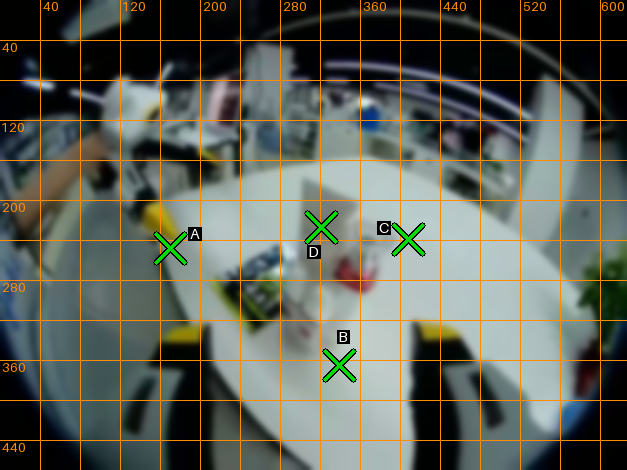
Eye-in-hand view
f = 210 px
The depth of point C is 46.8 cm.
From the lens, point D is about 18.8 cm away.
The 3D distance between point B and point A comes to 36.0 cm.
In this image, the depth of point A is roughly 33.7 cm.
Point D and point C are 36.0 cm apart.
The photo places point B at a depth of 21.7 cm.
